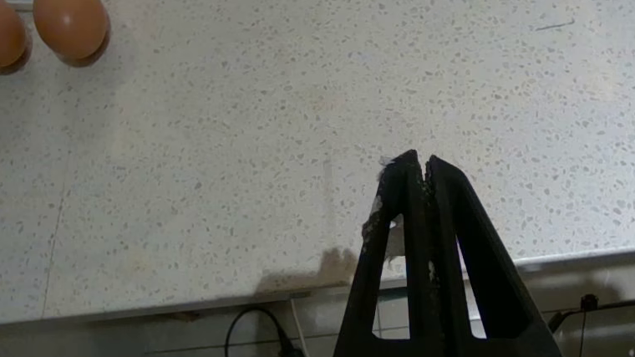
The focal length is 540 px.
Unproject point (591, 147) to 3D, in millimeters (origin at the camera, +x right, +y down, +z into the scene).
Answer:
(172, -20, 322)

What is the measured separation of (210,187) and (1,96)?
186 millimetres

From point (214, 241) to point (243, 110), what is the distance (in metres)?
0.092

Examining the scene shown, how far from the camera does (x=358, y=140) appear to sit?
35.6cm

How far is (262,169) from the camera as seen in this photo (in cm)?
36.5

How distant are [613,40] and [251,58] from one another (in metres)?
0.247

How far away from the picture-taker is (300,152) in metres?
0.362

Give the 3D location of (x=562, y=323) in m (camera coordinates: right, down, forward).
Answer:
(0.408, 0.240, 0.850)

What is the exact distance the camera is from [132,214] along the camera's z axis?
375 mm

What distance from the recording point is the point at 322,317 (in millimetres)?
1210

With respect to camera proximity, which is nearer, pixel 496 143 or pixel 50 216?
pixel 496 143

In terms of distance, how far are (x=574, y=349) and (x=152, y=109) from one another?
76.4 cm

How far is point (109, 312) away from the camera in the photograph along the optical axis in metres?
0.359

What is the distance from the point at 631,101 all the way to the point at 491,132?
3.56 inches

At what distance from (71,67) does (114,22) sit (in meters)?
0.046

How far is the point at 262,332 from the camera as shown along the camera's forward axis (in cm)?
124.5

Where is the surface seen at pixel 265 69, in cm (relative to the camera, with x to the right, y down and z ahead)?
(-3.5, -7.6, 38.7)

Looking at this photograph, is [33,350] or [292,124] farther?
[33,350]

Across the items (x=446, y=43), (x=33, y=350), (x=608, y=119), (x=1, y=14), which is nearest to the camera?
(x=608, y=119)

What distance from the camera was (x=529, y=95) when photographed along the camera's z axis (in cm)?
34.1

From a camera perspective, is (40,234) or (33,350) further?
(33,350)

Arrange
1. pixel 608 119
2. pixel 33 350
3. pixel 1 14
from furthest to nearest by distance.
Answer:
1. pixel 33 350
2. pixel 1 14
3. pixel 608 119

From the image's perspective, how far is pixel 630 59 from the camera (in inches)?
13.13
